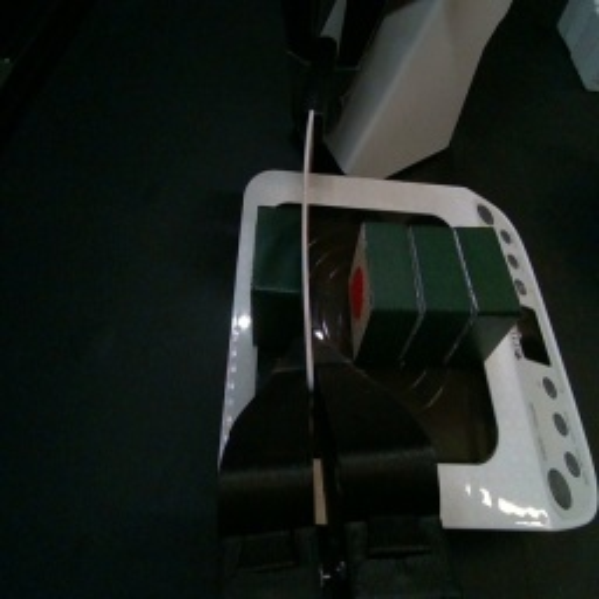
Depth-wise, the spot at pixel (143, 356) or the spot at pixel (230, 111): which comes first? Tell me briefly.
Answer:
Looks like the spot at pixel (143, 356).
Identify the one closer to the camera: the spot at pixel (586, 195) or the spot at pixel (174, 576). Tell me briefly.
Answer:
Closer: the spot at pixel (174, 576)
How far off is the spot at pixel (214, 155) from whoever took this picture? Answer in a sentence.
Answer:
It's about 0.268 metres away.
How far does the camera sit from the spot at pixel (118, 155)? Answer in a sentence.
Answer:
The depth is 0.260 metres.
In the actual world, the spot at pixel (214, 155) is how far from the spot at pixel (586, 195)? Tell me briefly.
Answer:
Around 0.289 metres.
depth from camera for the spot at pixel (141, 443)
Tell me briefly.
Answer:
0.181 metres or so.
